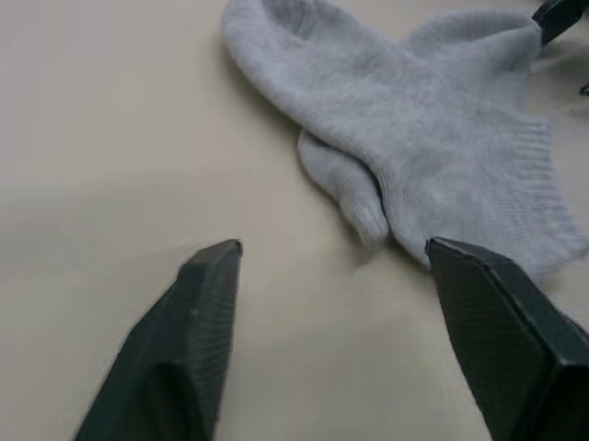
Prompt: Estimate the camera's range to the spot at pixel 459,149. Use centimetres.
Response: 14 centimetres or so.

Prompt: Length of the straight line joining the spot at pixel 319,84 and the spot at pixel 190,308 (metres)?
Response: Around 0.10 metres, point to point.

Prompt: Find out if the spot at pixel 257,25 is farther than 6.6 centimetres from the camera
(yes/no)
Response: Yes

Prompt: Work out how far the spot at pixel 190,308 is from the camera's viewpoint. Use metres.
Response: I'd estimate 0.06 metres.

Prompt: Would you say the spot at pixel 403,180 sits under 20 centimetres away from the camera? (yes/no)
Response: Yes

